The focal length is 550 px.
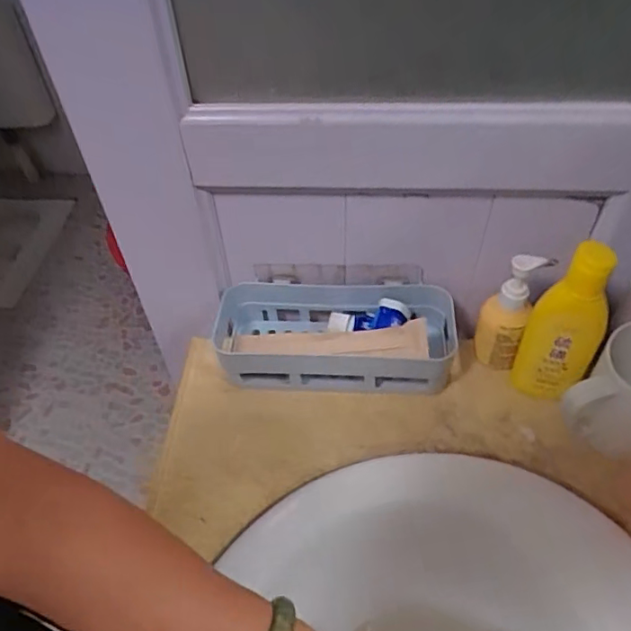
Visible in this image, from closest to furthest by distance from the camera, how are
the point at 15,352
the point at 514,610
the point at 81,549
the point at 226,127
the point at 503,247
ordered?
the point at 81,549
the point at 226,127
the point at 514,610
the point at 503,247
the point at 15,352

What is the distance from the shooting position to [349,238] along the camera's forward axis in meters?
0.572

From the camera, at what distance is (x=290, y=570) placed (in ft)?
1.645

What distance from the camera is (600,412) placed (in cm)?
48.2

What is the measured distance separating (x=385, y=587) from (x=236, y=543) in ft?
0.466

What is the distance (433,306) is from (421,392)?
0.311 ft

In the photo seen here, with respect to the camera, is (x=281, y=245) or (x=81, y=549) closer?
(x=81, y=549)

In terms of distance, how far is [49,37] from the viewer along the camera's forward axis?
0.544 metres

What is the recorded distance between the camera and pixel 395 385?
58.0 cm

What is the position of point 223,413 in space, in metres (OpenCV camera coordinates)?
(-0.096, 0.103, 0.577)

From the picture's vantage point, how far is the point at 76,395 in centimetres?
135.5

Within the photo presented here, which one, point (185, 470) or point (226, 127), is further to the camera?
point (185, 470)

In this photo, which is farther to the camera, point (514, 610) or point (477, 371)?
point (477, 371)

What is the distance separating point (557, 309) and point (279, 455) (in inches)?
11.52

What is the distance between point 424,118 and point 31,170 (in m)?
1.449

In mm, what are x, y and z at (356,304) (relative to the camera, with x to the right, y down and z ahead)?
(45, -12, 614)

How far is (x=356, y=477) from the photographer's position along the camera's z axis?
20.24 inches

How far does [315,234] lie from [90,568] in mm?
364

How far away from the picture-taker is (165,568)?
341 millimetres

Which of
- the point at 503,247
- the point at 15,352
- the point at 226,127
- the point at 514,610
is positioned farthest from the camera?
the point at 15,352

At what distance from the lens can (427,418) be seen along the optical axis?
0.560 metres

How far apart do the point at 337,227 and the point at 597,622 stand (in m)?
0.416

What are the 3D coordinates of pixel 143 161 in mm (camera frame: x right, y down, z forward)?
(-180, -162, 579)
